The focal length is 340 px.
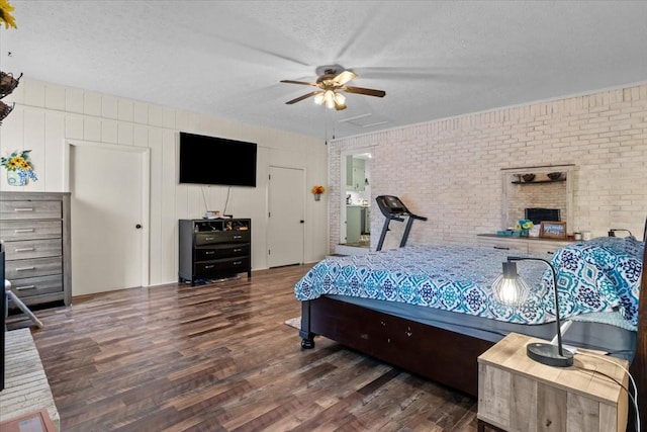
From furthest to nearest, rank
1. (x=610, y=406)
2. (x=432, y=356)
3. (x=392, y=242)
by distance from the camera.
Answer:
(x=392, y=242), (x=432, y=356), (x=610, y=406)

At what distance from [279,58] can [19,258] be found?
3517 millimetres

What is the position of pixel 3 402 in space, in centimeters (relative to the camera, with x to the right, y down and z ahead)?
(-190, 111, 201)

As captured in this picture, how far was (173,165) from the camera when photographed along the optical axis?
205 inches

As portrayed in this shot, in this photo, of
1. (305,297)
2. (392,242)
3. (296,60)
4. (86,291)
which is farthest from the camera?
(392,242)

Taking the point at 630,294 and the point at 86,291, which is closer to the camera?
the point at 630,294

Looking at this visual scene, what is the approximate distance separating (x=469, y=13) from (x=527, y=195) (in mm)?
3171

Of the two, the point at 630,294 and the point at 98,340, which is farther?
the point at 98,340

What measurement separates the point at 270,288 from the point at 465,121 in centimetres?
402

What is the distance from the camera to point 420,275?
2314mm

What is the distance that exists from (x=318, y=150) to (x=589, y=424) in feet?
21.7

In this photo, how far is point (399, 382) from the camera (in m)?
2.30

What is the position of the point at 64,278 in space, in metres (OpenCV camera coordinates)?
(-3.01, 0.73, 3.94)

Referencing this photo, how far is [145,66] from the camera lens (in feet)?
11.8

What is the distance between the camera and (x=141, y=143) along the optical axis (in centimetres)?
488

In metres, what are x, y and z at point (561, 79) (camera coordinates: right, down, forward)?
(2.74, -1.57, 3.90)

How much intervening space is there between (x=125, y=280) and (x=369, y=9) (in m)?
4.66

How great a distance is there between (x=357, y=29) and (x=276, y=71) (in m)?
1.18

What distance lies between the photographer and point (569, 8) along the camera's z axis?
252 centimetres

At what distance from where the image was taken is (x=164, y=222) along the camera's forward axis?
5.14 metres

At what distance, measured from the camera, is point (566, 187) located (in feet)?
14.7

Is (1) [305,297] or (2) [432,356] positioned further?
(1) [305,297]

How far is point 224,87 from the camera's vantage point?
13.9 ft
